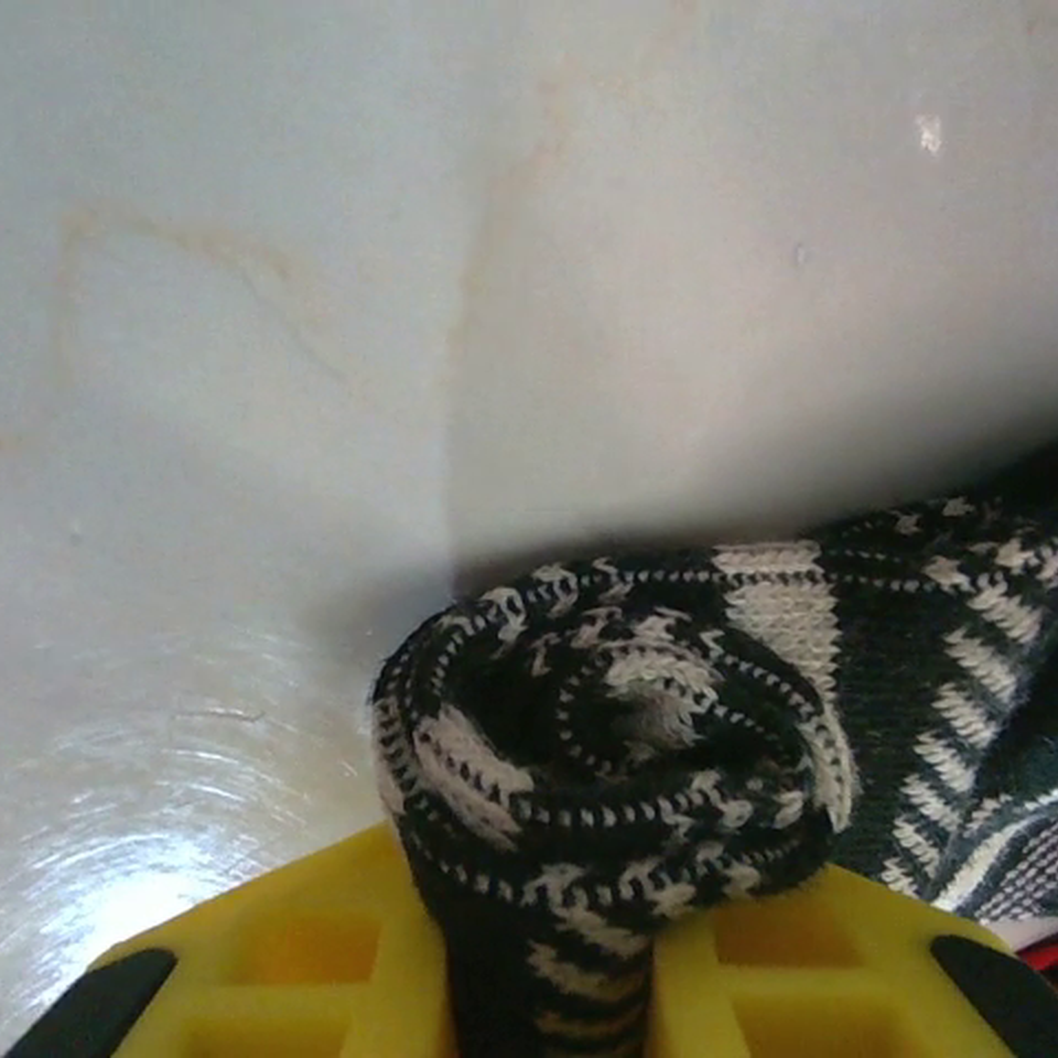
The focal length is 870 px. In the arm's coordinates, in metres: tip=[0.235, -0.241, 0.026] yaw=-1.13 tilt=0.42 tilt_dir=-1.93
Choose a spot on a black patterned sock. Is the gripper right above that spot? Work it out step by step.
Black patterned sock: pixel (629, 743)
Spot straight below the gripper: (520, 768)
Offset right in the image ≈ 0.005 m
Offset up in the image ≈ 0.030 m
Image right, in the arm's axes = (cos(yaw), sin(yaw)) = (cos(-1.13), sin(-1.13)) = (0.427, -0.904)
Image up, in the arm's axes = (-sin(yaw), cos(yaw)) = (0.904, 0.427)
Move = offset right * image right + offset up * image up = 0.005 * (0.427, -0.904) + 0.030 * (0.904, 0.427) = (0.029, 0.008) m
Goal = tip + move = (0.235, -0.241) + (0.029, 0.008) = (0.264, -0.233) m
Distance to move = sqrt(0.029^2 + 0.008^2) = 0.030 m
Lined up (within 0.02 m)? 0.030 >= 0.02, so no
